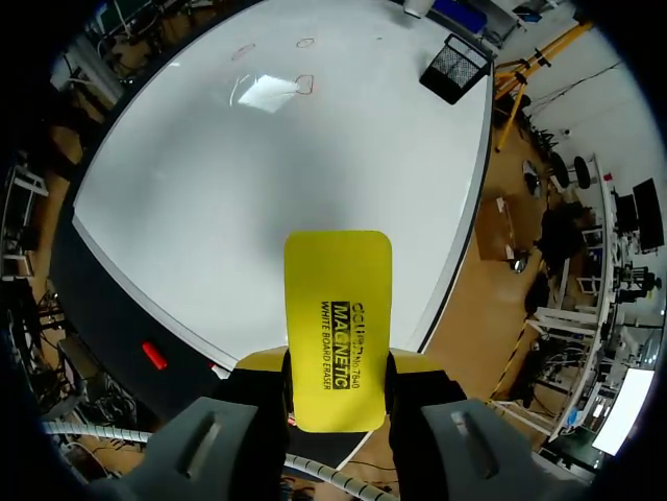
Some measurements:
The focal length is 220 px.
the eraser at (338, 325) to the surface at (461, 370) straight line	148cm.
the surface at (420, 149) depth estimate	25cm.
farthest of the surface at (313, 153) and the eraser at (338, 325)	The surface at (313, 153).
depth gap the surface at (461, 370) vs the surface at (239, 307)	92cm.
